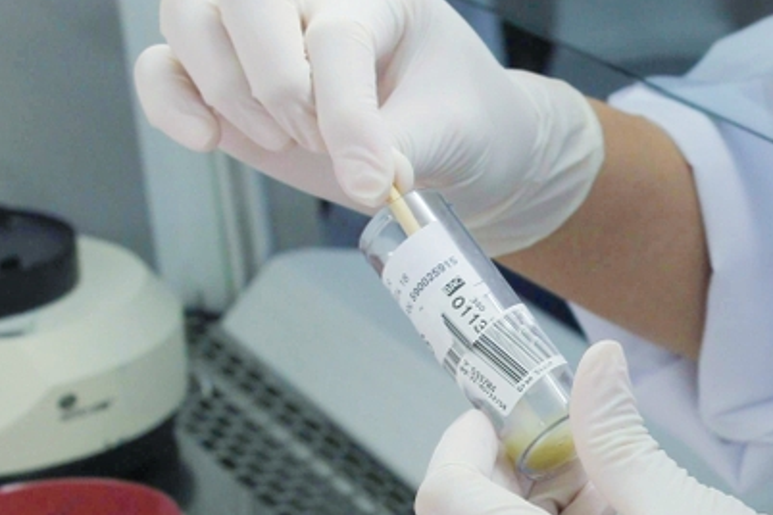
The width of the transparent test tube @ [479, 337] is 28mm.
Tip to tip, the transparent test tube @ [479, 337] measures about 96mm.
The image puts the white sleeve cuff @ [756, 306] at a depth of 992mm.
The real-world distance between the transparent test tube @ [479, 337] and the white sleeve cuff @ [756, 306] is approximately 259mm.
